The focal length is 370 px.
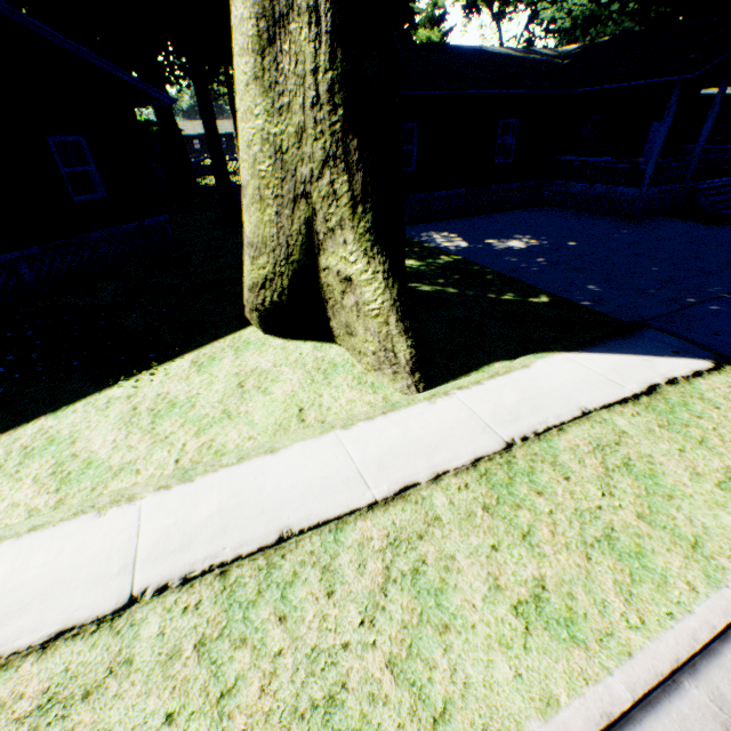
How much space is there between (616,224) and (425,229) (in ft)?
23.5

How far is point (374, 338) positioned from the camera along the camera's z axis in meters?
5.64

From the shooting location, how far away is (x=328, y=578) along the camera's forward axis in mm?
3105

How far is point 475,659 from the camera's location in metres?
2.59

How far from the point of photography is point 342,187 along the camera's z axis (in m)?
5.38

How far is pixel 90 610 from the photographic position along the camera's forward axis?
2.97 meters

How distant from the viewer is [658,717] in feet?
7.84

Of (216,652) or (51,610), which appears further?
(51,610)

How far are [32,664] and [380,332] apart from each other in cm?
474

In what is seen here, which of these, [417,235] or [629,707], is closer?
[629,707]

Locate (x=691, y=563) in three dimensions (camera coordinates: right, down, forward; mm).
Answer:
(2757, 1675, 3090)

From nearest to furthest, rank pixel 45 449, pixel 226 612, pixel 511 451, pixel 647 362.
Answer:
pixel 226 612 < pixel 511 451 < pixel 45 449 < pixel 647 362

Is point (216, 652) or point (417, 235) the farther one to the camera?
point (417, 235)

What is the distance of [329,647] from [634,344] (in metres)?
6.41

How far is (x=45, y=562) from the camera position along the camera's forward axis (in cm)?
333

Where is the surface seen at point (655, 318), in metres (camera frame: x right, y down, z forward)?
(5.66, -0.93, 7.14)

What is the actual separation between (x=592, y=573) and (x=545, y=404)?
230 centimetres

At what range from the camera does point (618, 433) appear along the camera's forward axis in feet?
14.5

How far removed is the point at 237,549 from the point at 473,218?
1588 cm

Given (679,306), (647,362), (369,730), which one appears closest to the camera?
(369,730)

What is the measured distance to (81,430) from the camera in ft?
16.5

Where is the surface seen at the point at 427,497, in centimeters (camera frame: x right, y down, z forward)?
(64, 135, 375)

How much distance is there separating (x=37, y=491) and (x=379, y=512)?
390 centimetres
